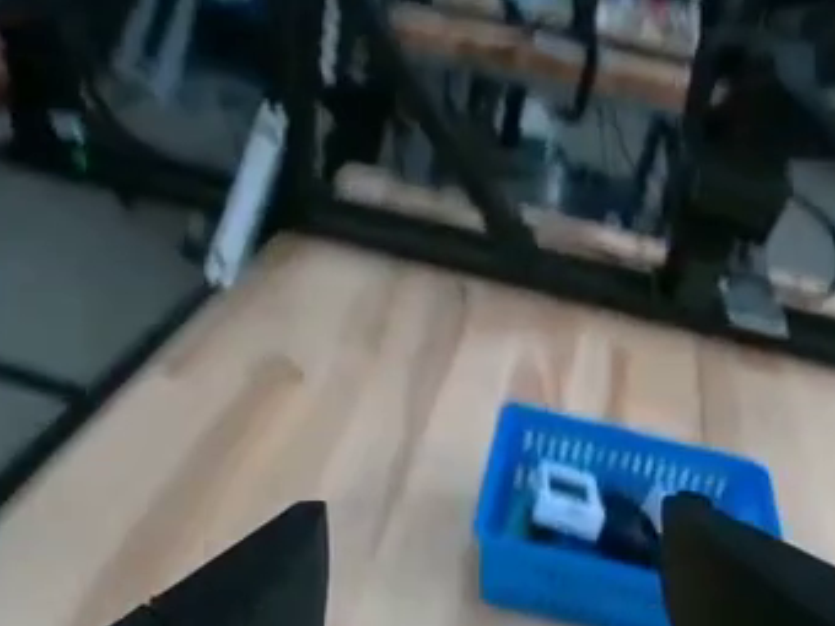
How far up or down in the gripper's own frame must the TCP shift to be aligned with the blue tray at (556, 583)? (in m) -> It's 0.160 m down.
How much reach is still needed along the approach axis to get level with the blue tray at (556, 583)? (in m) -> Close to 0.236 m.
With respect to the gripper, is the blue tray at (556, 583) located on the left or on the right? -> It's right for the blue tray at (556, 583).
